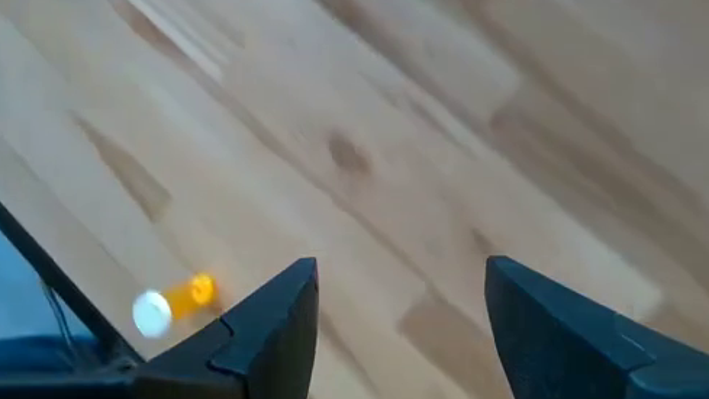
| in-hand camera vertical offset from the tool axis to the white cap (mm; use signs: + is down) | 120 |
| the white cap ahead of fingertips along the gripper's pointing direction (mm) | 165 |
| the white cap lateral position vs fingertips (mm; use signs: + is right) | -152 |
